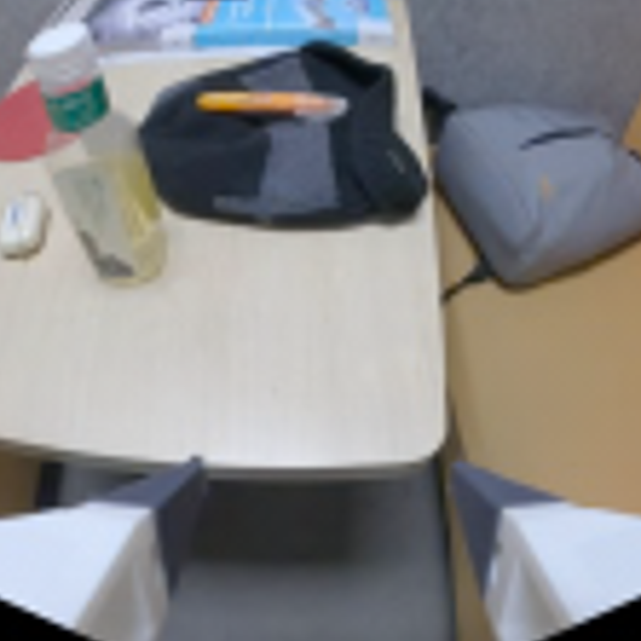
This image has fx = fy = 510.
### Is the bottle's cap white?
Yes, it's white.

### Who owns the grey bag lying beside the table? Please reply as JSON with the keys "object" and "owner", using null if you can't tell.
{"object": "grey bag", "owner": null}

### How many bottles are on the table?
Just one.

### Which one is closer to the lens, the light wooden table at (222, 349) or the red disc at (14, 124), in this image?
the light wooden table

